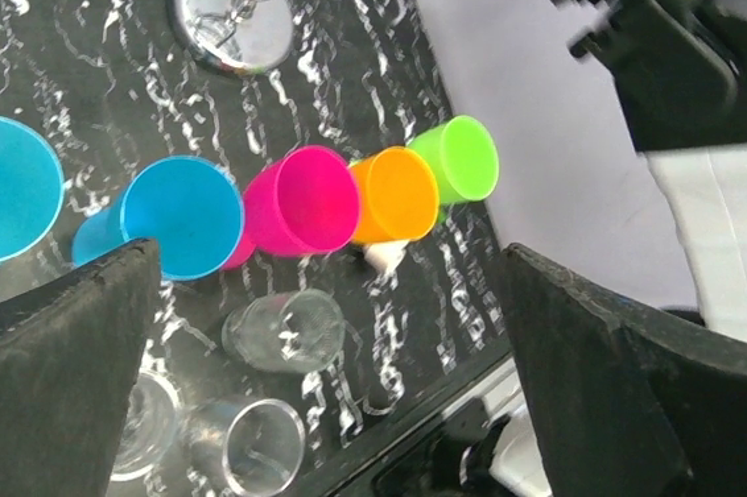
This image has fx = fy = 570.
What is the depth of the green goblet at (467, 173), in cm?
57.0
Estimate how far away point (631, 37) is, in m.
0.22
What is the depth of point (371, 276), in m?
0.68
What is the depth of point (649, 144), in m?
0.25
